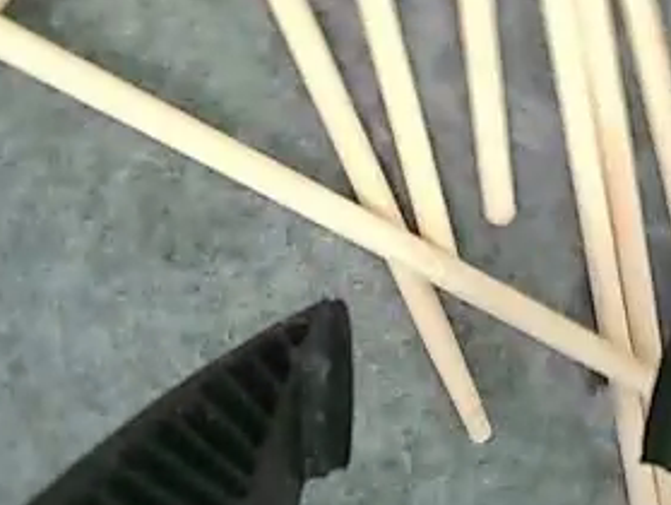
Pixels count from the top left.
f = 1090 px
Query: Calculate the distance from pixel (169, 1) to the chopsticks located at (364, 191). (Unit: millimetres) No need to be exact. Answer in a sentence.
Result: The estimated distance from the chopsticks located at (364, 191) to pixel (169, 1) is 47 mm.
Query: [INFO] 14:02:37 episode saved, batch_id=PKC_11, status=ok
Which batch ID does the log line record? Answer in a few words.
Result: PKC_11
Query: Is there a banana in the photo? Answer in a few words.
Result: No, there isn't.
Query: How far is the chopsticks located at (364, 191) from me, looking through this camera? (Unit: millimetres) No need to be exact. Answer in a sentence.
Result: The distance between the camera and the chopsticks located at (364, 191) comes out to 194 mm.
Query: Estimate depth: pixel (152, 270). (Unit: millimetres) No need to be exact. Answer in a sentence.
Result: The distance between the camera and pixel (152, 270) comes out to 199 mm.
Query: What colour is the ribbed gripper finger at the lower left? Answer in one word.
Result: Black
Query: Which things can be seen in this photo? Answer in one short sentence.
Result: Several thin pale wooden sticks and black gripper fingers are seen over a mottled grey surface.
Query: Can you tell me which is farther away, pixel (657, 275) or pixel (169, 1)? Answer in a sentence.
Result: For pixel (657, 275) versus pixel (169, 1), the deeper object is pixel (657, 275).
